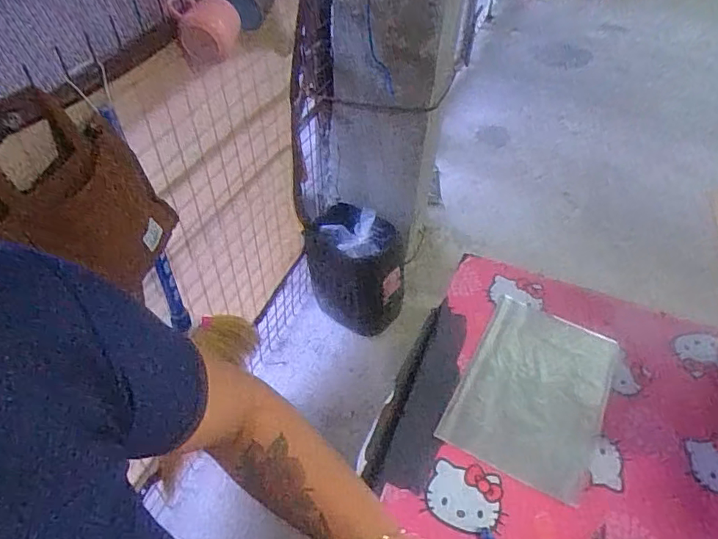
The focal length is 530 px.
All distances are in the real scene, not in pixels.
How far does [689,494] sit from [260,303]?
1207 millimetres

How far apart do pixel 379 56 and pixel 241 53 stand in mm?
518

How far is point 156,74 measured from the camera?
3.108 ft

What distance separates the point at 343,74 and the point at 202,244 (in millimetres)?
708

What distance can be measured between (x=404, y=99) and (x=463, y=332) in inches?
39.10

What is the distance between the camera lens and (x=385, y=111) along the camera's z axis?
1.61 metres

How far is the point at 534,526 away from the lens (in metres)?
0.56

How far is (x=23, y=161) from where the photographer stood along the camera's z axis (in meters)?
0.71

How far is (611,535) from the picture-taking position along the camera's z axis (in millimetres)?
558

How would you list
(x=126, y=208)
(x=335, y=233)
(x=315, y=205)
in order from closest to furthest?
(x=126, y=208), (x=335, y=233), (x=315, y=205)

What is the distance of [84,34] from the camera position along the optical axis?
0.80 metres

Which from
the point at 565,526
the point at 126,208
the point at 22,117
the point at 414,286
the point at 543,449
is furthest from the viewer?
the point at 414,286

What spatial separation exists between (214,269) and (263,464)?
93.0cm

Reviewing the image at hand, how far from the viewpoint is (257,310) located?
5.190 ft

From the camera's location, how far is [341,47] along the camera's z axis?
4.953 ft

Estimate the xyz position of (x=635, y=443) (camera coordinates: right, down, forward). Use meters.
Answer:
(0.332, 0.210, 0.635)

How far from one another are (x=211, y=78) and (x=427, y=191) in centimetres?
140.0

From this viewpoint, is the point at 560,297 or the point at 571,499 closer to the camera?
the point at 571,499

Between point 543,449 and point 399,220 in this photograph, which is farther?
point 399,220

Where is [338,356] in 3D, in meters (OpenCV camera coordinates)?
(-0.072, 0.299, 1.817)

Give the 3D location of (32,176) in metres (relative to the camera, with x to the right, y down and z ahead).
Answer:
(-0.439, -0.125, 0.710)

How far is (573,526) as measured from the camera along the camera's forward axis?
0.56m

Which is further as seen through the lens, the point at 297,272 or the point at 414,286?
the point at 414,286
